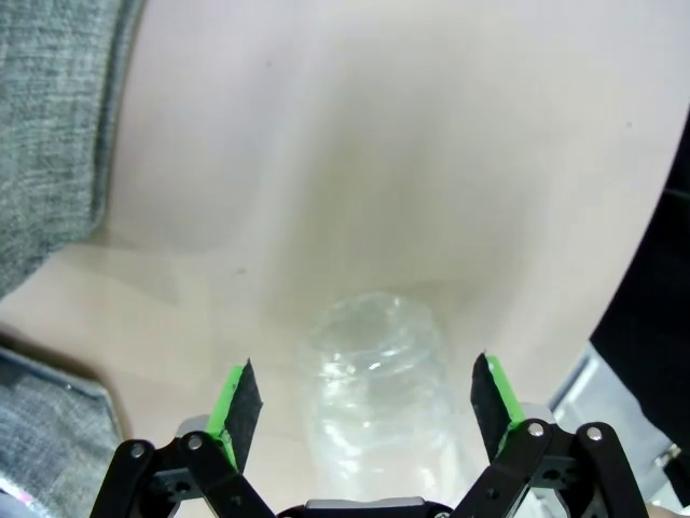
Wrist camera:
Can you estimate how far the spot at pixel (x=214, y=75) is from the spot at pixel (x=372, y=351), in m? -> 0.142 meters
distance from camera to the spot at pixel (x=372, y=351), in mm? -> 190 millimeters
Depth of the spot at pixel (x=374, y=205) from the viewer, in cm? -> 16.0 centimeters
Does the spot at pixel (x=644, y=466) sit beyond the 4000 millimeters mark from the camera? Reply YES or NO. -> NO
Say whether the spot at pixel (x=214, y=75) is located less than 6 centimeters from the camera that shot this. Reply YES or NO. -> NO
